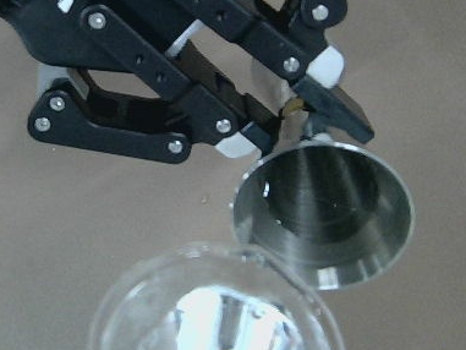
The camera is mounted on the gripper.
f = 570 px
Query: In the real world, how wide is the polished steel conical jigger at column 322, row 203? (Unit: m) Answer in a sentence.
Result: The breadth of the polished steel conical jigger at column 322, row 203 is about 0.044 meters.
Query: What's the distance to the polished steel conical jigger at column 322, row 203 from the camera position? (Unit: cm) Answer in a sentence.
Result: The camera is separated from the polished steel conical jigger at column 322, row 203 by 16.6 centimeters.
